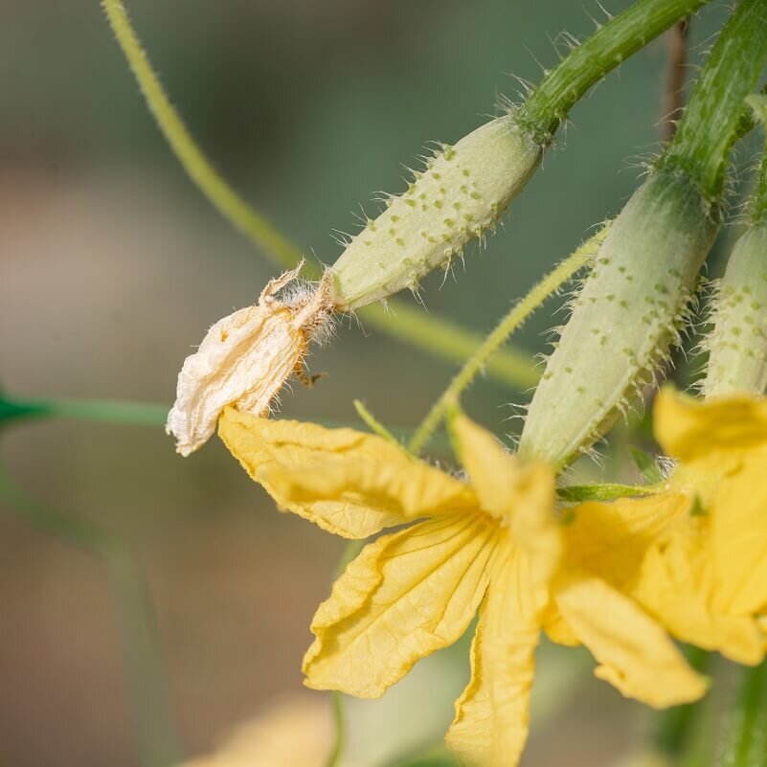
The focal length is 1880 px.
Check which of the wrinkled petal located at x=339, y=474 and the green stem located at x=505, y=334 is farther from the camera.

The green stem

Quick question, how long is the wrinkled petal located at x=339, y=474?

2.6 cm

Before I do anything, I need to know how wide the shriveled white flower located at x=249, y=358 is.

1.0 cm

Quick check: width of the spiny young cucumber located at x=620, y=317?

1.1 cm

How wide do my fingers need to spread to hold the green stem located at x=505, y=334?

0.2 cm

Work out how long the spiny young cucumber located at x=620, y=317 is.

3.2 cm

